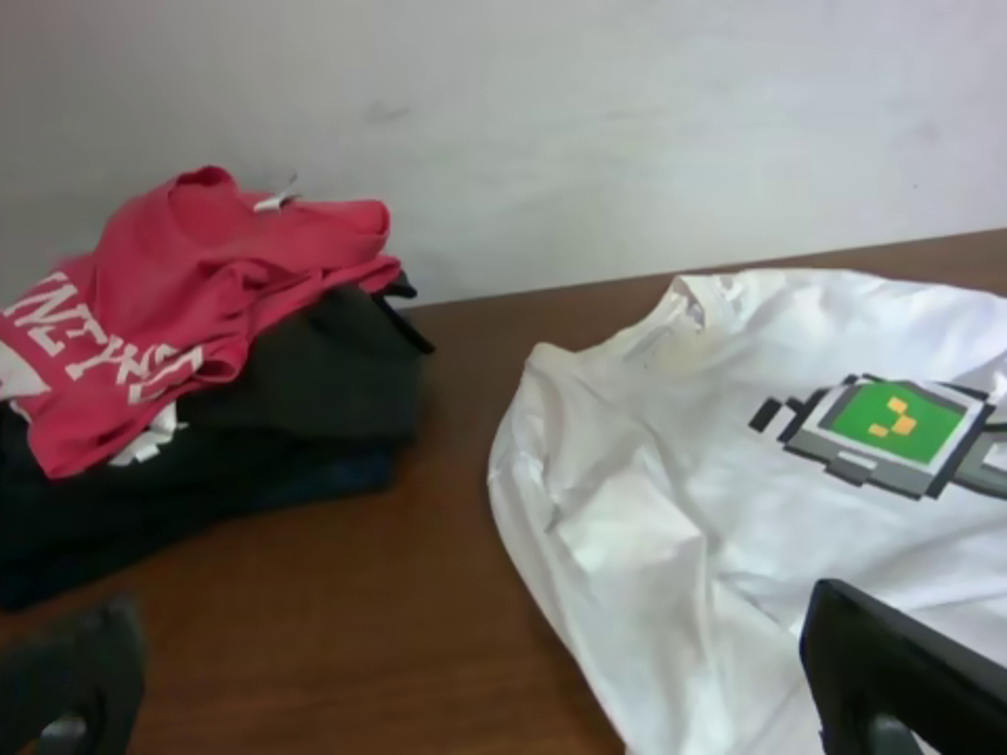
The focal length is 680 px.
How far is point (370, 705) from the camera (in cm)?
28.0
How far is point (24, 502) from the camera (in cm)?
34.1
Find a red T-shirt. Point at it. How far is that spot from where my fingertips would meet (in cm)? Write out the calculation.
Where the fingertips would meet: pixel (471, 620), depth ≈ 9.5 cm
Red T-shirt: pixel (164, 296), depth ≈ 38.6 cm
Ahead = object depth − fingertip depth = 38.6 − 9.5 = 29.1 cm
Right of the fingertips ≈ -17.8 cm
Down from the fingertips ≈ -8.1 cm
Distance = √(ahead² + right² + down²) = √(29.1² + (-17.8)² + (-8.1)²) = 35.1 cm
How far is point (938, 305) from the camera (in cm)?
44.6
